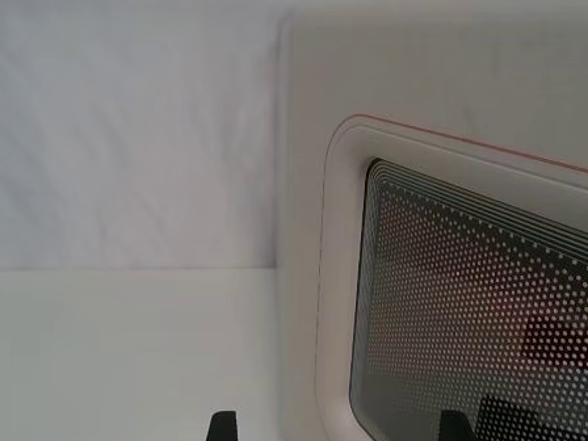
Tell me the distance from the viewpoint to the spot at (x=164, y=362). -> It's 16.0 inches away.
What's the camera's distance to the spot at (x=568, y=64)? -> I'd estimate 4.7 inches.
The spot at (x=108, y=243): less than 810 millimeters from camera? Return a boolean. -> true
